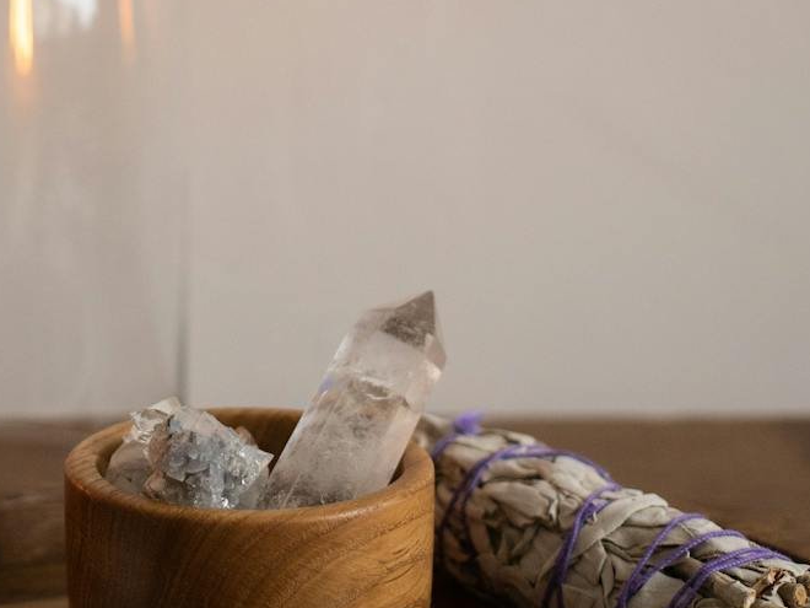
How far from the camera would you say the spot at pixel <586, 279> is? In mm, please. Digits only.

1059

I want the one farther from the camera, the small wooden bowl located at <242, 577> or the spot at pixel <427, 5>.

spot at pixel <427, 5>

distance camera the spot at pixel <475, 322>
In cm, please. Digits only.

106.1

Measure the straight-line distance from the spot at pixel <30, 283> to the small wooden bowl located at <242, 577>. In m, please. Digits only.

0.315

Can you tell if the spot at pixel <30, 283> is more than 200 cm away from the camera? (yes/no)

No.

